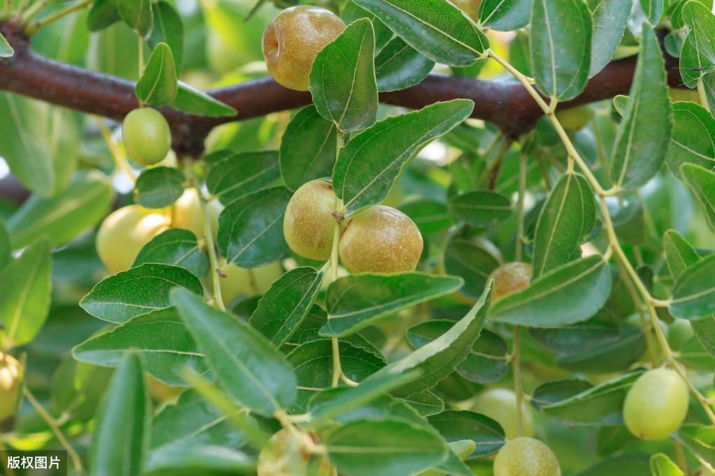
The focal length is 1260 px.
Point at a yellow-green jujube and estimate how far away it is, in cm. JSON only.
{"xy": [298, 42], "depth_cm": 42.1}
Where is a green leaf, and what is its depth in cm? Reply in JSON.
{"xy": [644, 119], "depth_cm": 36.2}
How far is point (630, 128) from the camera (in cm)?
36.4
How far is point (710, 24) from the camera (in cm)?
42.4
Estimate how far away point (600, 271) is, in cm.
38.1
